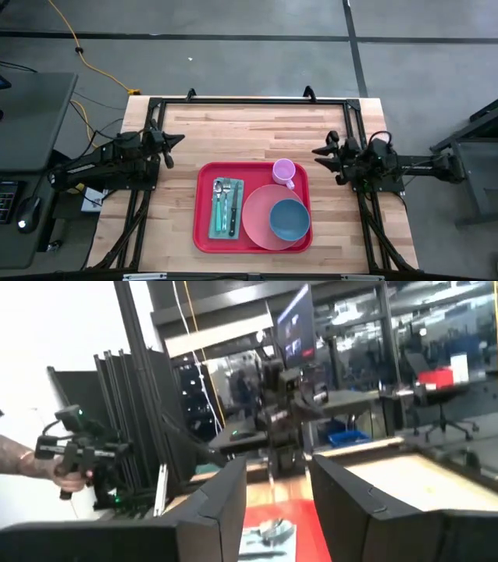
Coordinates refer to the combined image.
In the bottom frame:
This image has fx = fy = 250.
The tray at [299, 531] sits 40.8 cm from the gripper's fingertips.
